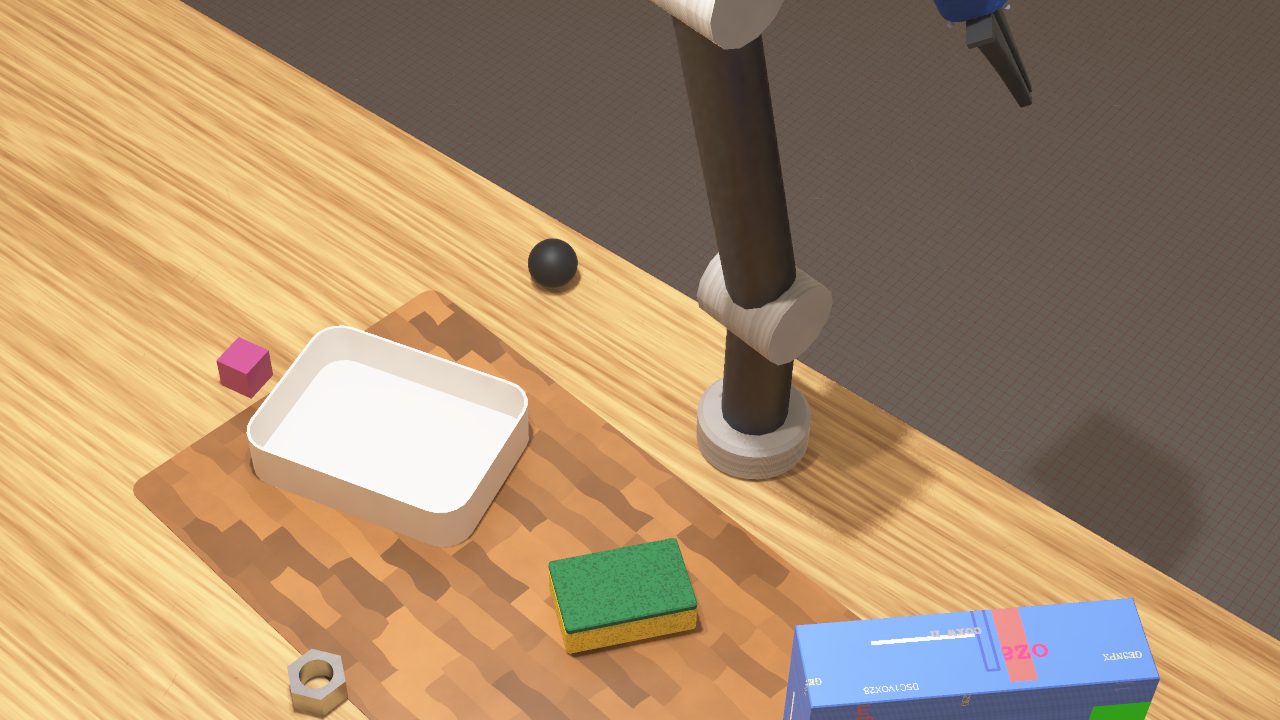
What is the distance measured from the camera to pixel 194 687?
1.417 metres

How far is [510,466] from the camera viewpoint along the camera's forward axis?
5.083 ft

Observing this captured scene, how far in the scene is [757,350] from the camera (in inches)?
56.94

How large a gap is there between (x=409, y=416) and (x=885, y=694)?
61.0 cm

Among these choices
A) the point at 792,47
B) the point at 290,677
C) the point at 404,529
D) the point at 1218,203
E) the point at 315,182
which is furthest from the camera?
the point at 792,47

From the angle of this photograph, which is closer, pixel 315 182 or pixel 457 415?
pixel 457 415

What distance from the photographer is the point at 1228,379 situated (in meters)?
2.590

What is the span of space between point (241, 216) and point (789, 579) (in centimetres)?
60.8

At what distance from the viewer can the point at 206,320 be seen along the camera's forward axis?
5.446 feet

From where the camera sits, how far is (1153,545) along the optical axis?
7.888 feet

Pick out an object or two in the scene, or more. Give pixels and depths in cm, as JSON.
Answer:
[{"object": "tray", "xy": [390, 435], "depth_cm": 157.3}, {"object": "ball", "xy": [552, 263], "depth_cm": 166.0}]

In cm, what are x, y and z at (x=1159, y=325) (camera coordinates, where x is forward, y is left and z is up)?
(265.4, -70.0, 4.7)

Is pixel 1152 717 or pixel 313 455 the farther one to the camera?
pixel 313 455

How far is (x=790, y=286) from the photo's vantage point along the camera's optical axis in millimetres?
1424

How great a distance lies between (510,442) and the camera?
153.0cm

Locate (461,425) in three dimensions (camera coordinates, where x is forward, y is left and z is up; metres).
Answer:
(1.581, 0.143, -0.053)

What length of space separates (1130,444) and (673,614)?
1237 millimetres

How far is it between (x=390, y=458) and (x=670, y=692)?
1.002ft
